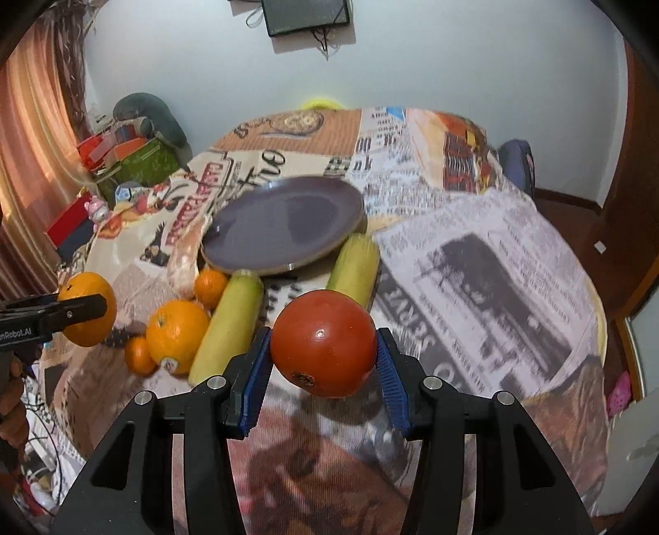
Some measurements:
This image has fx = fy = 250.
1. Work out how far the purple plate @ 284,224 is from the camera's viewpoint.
About 296mm
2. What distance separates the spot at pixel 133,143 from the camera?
About 1056mm
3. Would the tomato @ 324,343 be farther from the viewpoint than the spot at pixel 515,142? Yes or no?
No
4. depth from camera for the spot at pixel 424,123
About 424mm
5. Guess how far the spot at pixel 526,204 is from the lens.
About 272mm
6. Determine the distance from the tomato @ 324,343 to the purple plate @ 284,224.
About 222mm
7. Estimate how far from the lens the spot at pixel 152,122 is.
About 1098mm
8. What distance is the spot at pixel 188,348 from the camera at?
About 165mm
